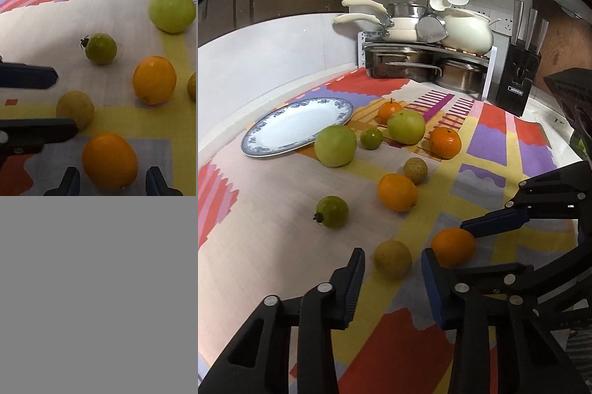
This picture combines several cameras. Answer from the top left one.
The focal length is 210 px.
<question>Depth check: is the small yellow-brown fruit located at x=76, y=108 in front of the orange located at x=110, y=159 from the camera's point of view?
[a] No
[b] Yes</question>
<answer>a</answer>
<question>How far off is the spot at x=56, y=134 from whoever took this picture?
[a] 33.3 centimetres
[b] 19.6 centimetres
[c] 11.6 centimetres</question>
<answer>c</answer>
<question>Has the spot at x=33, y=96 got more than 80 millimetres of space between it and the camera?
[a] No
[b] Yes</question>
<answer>b</answer>
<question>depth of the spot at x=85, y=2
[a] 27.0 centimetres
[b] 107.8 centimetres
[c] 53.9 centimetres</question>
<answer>a</answer>
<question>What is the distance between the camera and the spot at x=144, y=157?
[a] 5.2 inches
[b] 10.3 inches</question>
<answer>a</answer>
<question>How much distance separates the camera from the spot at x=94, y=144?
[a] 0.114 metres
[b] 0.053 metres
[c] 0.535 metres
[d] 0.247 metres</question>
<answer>a</answer>
